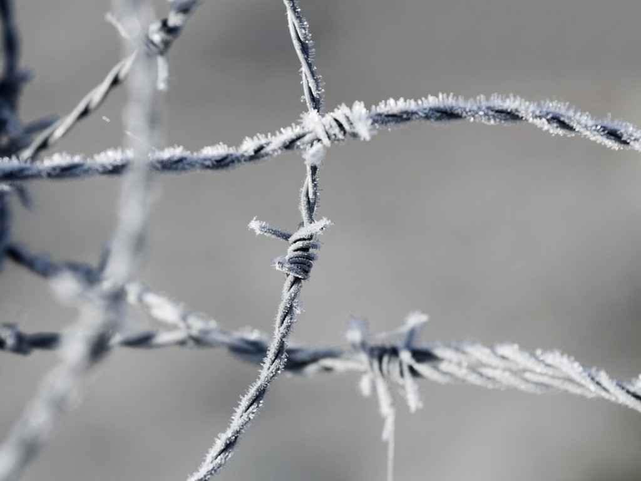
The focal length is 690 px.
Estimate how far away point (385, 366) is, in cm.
28.0
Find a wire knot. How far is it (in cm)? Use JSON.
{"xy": [296, 245], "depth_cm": 23.8}
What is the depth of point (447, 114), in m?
0.236
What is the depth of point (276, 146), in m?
0.247
